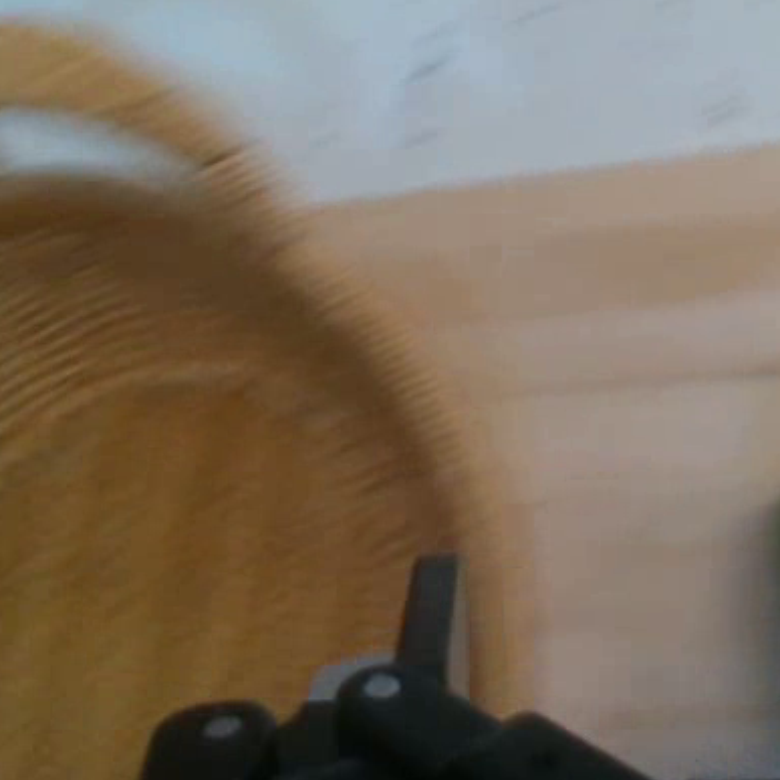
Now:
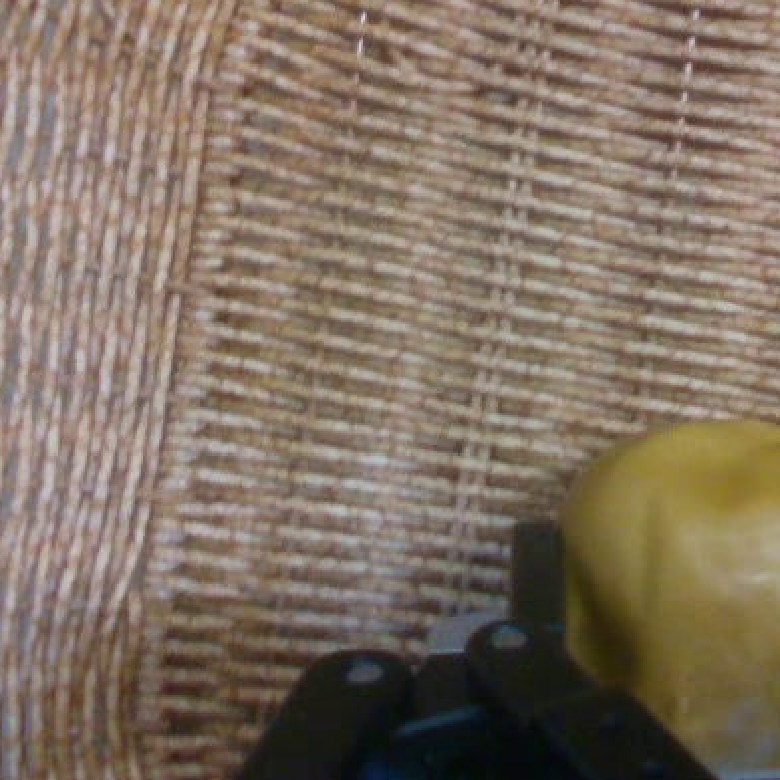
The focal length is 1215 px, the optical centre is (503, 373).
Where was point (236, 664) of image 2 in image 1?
out of view
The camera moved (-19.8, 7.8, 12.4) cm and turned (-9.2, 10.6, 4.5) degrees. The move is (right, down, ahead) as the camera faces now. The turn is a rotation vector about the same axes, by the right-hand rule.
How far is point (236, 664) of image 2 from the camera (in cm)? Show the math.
In image 1: out of view, so can't triangulate
Depth ≈ 22.3 cm
